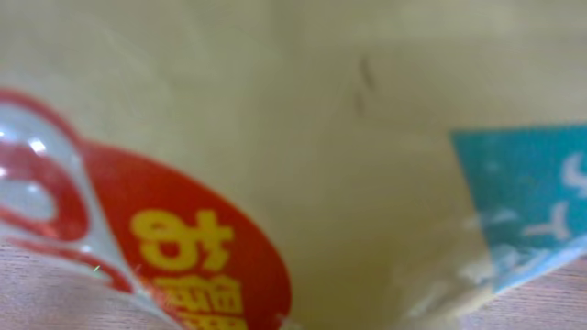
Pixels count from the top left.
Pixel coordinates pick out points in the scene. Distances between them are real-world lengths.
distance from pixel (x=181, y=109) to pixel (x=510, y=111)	14.5 cm
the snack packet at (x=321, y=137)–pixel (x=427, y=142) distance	4.9 cm
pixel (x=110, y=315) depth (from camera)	14.5 cm
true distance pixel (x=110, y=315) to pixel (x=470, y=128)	19.3 cm
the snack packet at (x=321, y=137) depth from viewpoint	13.2 cm
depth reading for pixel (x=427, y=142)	13.4 cm
